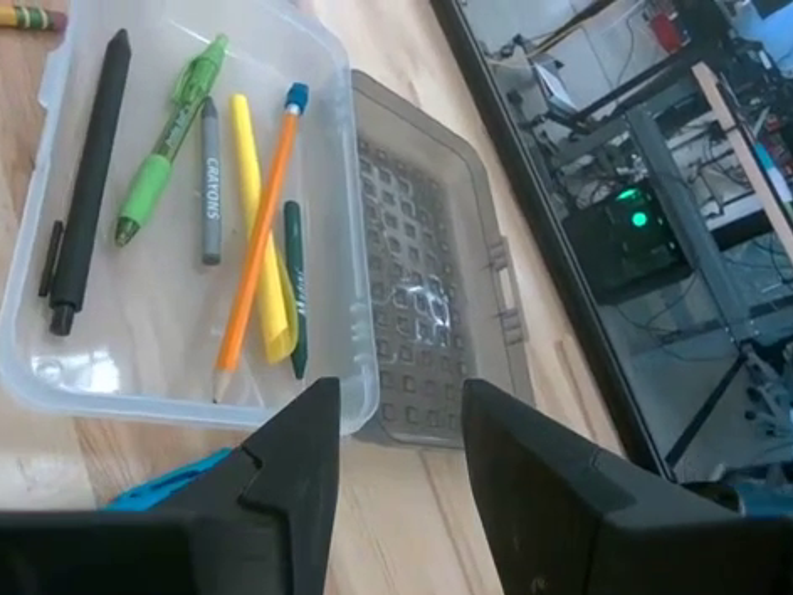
### Would the grey crayon have a smaller row number than the black pen at column 78, row 237 in an image array where row 0 is the top?
yes

### After a horizontal flip of the picture, would the grey crayon sit further to the right or left than the black pen at column 78, row 237?
left

### Once the picture is rotated 180 degrees, which would have the larger top-origin y pixel value, the green pen at column 194, row 84 or the black pen at column 78, row 237?
the green pen

### Would nudging the grey crayon rightward in the camera's view give it more room from the black pen at column 78, row 237?
yes

